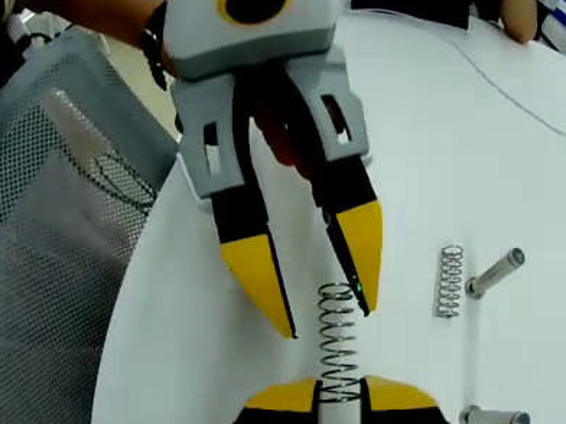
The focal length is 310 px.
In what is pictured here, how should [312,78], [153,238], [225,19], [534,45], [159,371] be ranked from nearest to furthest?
1. [225,19]
2. [312,78]
3. [159,371]
4. [153,238]
5. [534,45]

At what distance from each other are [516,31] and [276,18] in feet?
2.061

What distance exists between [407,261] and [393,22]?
1.430 feet

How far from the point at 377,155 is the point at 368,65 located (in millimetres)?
158

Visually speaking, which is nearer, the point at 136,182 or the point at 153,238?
the point at 153,238

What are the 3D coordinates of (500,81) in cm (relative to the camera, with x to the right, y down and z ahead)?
(29.5, -19.7, 32.4)

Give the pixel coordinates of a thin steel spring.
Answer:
(337, 335)

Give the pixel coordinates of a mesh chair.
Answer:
[33,240]

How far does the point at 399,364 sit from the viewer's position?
0.522ft

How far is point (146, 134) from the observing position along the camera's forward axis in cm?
24.7

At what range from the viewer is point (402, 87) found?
12.12 inches

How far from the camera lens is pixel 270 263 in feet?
0.400

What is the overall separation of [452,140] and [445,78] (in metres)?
0.125

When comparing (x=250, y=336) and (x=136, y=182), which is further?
(x=136, y=182)

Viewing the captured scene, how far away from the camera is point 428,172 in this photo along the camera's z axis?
0.238m

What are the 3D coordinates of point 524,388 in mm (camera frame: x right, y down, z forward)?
(160, 121, 132)

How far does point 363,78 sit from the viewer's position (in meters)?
0.318

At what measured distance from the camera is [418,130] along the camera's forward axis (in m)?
0.266

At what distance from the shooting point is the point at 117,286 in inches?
10.22
